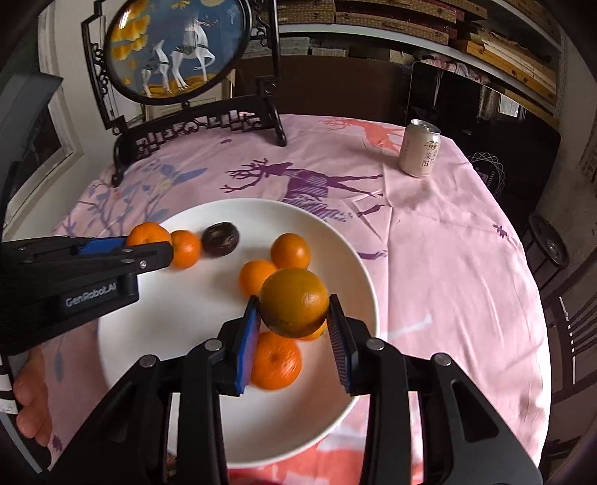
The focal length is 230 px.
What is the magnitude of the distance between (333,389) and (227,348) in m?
0.105

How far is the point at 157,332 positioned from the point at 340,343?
18.4cm

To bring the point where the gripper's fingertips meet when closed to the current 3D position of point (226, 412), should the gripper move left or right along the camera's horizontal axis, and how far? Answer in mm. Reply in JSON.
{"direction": "left", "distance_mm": 55}

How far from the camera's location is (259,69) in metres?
0.890

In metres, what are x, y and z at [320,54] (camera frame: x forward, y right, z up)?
(0.816, 0.120, 0.904)

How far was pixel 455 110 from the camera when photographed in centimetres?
168.0

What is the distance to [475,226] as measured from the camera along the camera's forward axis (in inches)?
9.95

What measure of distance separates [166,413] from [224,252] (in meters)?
0.183

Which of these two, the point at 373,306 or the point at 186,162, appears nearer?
the point at 373,306

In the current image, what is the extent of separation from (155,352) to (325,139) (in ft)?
1.468

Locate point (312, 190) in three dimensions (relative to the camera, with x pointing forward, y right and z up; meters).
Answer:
(0.308, 0.023, 0.072)

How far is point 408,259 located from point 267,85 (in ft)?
1.344

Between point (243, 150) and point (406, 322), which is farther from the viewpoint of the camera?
point (243, 150)

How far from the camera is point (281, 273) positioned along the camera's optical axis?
0.374ft

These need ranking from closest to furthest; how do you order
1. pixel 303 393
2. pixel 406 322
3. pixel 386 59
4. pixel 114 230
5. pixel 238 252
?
pixel 303 393
pixel 406 322
pixel 238 252
pixel 114 230
pixel 386 59

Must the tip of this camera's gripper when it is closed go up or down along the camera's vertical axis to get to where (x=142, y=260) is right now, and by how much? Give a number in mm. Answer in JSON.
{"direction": "up", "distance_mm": 26}

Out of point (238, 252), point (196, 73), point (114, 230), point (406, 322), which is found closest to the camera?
point (406, 322)

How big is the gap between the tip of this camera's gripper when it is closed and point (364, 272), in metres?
0.081

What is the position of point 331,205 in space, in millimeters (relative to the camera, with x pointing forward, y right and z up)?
(282, 44, 47)

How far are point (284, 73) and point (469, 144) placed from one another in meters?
1.933

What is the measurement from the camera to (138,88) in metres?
0.298

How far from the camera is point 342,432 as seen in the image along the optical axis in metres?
0.128

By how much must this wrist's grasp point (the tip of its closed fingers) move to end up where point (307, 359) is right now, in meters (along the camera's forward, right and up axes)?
(0.038, 0.008, -0.056)

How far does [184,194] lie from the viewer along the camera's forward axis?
0.315 metres

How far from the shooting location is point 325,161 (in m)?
0.365

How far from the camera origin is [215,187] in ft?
1.052

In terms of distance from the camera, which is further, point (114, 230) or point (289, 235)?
point (114, 230)
